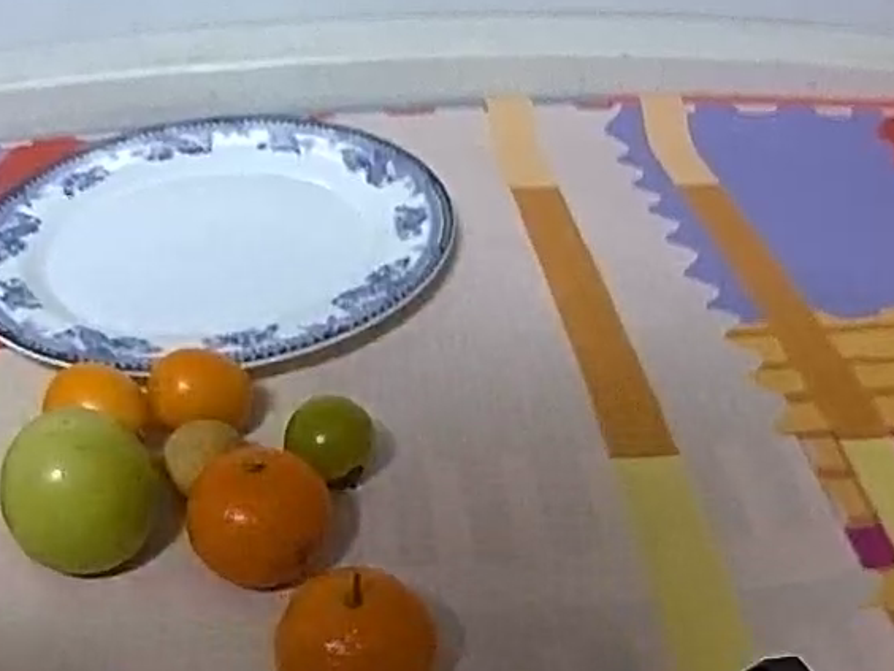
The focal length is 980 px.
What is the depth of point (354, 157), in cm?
47.9
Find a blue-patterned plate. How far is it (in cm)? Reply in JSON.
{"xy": [270, 243], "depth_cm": 43.2}
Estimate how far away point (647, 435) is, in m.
0.325
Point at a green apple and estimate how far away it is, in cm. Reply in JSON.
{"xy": [75, 479], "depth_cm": 27.0}
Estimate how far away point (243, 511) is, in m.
0.267
